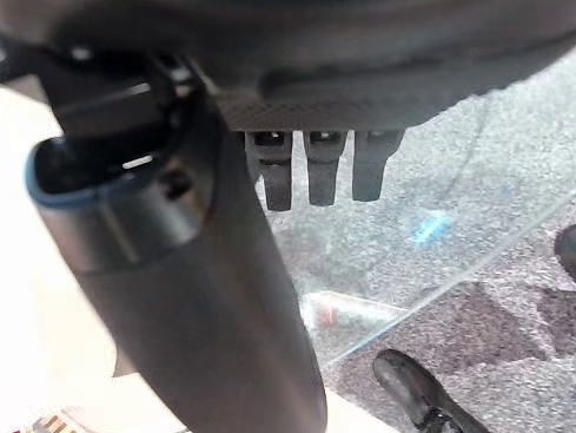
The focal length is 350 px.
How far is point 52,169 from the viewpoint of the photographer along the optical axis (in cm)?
6.3

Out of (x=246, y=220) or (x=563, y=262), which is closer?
(x=246, y=220)

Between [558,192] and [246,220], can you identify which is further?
[558,192]

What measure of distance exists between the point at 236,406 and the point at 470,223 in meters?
0.55

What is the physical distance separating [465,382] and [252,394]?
1.927 ft

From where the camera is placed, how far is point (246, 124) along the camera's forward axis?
76mm

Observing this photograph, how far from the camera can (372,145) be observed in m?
0.11

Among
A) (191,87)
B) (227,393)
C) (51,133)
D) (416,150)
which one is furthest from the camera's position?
(416,150)

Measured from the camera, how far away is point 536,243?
0.51 metres

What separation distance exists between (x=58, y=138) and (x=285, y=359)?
0.07 meters

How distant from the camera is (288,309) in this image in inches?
3.31

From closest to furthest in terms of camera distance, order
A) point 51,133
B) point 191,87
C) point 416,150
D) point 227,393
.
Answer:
point 191,87 → point 227,393 → point 51,133 → point 416,150

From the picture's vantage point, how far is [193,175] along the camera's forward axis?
0.06 metres

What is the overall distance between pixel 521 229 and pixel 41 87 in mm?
602

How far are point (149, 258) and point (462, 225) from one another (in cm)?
57.6

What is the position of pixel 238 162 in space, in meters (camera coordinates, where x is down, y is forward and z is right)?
(-0.011, 0.071, -0.010)

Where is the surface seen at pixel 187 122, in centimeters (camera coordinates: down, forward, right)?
(-1.6, 6.2, -1.7)

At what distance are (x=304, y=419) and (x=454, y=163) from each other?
21.57 inches

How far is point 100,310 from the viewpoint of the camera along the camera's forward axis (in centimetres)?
6.9

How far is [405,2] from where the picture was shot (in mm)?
47

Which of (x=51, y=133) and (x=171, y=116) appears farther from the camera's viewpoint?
(x=51, y=133)

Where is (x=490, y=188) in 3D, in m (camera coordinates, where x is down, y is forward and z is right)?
(-0.043, 0.539, 0.305)

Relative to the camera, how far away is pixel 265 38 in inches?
2.02
